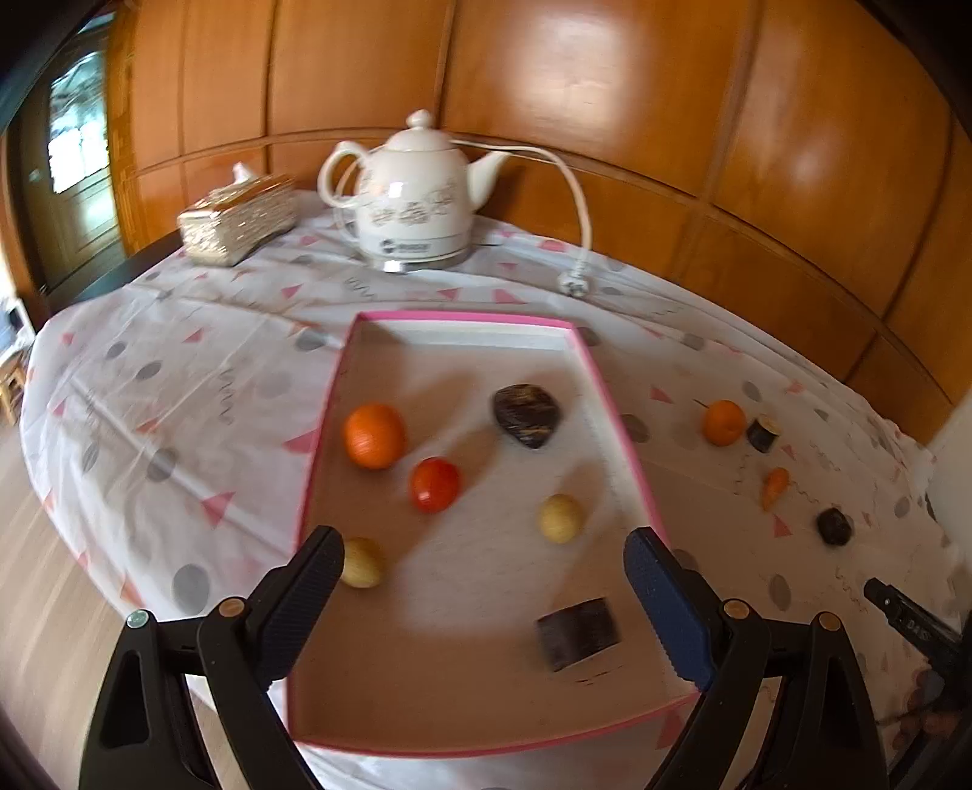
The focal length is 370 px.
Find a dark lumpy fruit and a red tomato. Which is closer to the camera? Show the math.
Dark lumpy fruit: at (526, 406), depth ≈ 23.9 cm
Red tomato: at (435, 484), depth ≈ 19.5 cm
Depths: 19.5 < 23.9
Closer: red tomato
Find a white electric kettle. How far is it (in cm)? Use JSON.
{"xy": [420, 195], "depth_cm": 34.8}
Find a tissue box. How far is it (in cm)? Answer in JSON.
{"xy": [240, 219], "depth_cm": 38.4}
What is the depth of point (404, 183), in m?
0.339
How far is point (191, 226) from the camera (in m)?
0.358
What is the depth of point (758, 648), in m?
0.050
